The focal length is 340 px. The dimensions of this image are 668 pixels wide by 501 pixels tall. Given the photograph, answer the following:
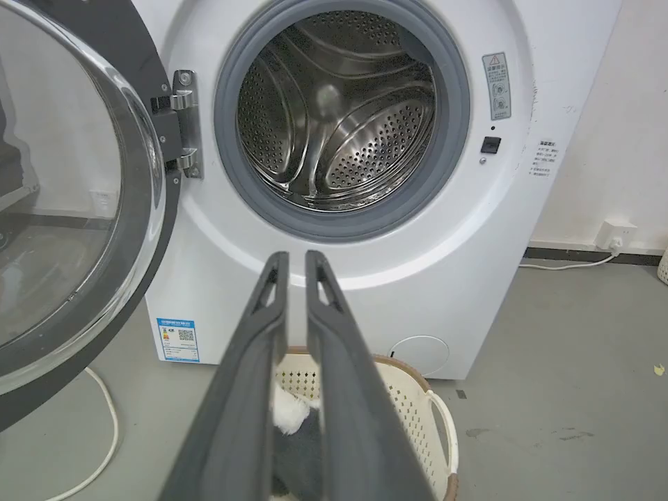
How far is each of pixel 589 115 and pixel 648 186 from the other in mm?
339

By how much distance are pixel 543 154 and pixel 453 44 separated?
0.607 feet

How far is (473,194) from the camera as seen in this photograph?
50.3 cm

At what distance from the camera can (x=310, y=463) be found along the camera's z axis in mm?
442

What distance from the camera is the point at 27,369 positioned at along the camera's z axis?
0.235 meters

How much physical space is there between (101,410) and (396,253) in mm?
576

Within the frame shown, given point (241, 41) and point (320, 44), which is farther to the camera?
point (320, 44)

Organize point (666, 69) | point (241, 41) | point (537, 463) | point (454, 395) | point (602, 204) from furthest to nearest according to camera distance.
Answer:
point (602, 204), point (666, 69), point (454, 395), point (537, 463), point (241, 41)

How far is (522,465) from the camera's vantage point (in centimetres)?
59.0

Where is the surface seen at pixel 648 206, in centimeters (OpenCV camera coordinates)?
(98.9, -14.0, 111.2)

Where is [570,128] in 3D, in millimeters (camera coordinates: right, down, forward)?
(298, -154, 443)

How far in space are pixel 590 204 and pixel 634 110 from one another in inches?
11.10

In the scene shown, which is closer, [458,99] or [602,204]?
[458,99]

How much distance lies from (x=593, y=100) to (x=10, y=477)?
147.7 cm

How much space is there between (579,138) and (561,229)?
29.8 cm

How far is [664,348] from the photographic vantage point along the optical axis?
86.4cm

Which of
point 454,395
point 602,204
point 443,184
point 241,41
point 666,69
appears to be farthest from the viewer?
point 602,204

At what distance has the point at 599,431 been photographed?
0.660 metres

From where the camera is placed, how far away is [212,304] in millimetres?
562

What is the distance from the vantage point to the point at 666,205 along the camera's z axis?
1.113 meters

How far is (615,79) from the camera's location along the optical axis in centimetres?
91.2

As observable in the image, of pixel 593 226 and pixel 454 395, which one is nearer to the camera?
pixel 454 395

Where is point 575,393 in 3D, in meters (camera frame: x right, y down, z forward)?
(0.495, 0.295, 0.730)
